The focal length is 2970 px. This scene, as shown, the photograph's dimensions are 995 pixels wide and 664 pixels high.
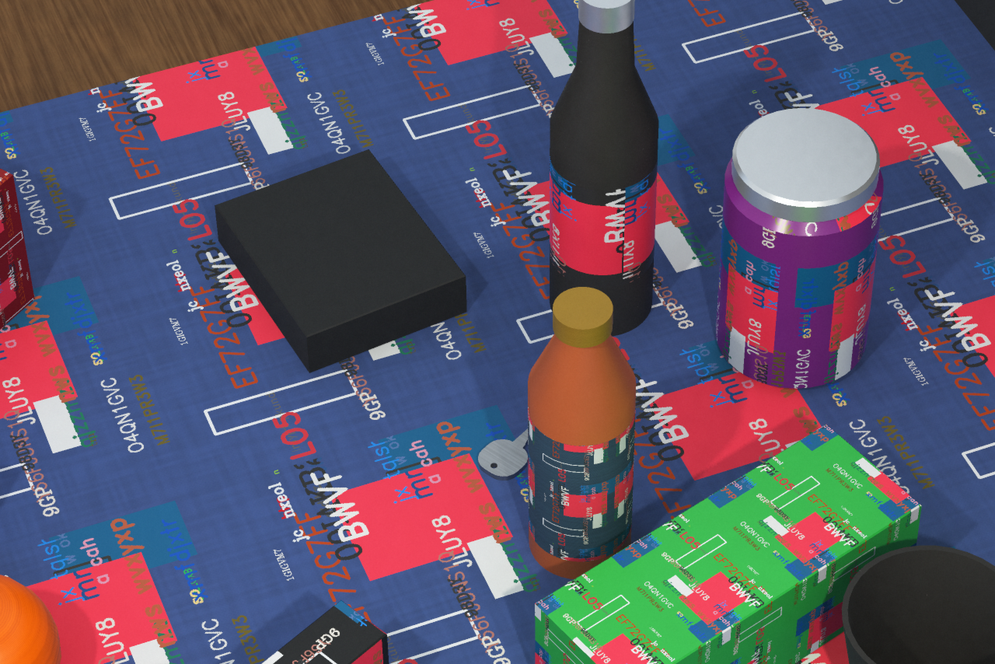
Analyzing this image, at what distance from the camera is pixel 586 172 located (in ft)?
5.314

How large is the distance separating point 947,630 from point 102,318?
0.530m

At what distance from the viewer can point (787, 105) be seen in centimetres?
184.8

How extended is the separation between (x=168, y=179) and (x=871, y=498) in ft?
1.683

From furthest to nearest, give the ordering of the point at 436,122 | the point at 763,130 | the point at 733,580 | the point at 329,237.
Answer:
the point at 436,122 → the point at 329,237 → the point at 763,130 → the point at 733,580

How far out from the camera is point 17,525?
1.613m

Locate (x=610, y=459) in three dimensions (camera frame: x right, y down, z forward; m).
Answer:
(0.058, 0.066, 1.520)

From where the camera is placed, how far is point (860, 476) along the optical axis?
1.541 metres

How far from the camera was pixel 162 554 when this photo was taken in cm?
159.8

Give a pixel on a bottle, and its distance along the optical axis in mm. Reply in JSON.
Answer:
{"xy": [580, 439], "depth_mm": 1503}

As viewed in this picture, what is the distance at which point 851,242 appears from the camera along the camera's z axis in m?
1.599

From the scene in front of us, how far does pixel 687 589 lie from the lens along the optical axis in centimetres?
148.9

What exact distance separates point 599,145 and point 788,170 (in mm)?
103

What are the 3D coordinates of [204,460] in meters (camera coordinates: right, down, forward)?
(-0.162, 0.071, 1.645)

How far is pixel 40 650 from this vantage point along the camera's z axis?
1481mm

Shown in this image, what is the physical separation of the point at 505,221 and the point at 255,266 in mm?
161

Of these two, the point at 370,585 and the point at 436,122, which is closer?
the point at 370,585

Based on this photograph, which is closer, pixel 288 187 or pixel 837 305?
pixel 837 305
